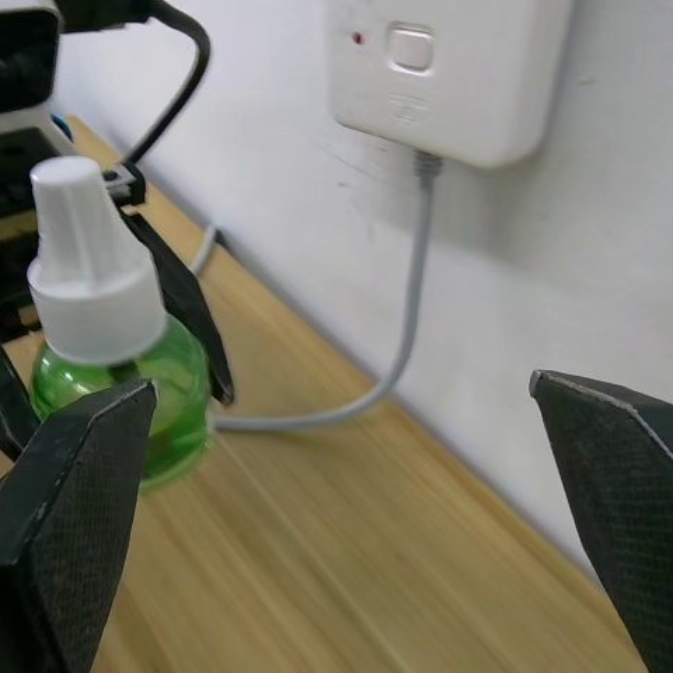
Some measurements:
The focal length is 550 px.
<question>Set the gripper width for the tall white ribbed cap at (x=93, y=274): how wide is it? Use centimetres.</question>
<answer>About 2.5 cm</answer>
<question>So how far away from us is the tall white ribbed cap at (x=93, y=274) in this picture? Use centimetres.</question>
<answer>About 11.4 cm</answer>
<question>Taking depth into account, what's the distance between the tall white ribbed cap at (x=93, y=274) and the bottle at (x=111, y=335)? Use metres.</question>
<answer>About 0.014 m</answer>
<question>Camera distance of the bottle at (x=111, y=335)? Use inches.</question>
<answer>About 4.7 in</answer>
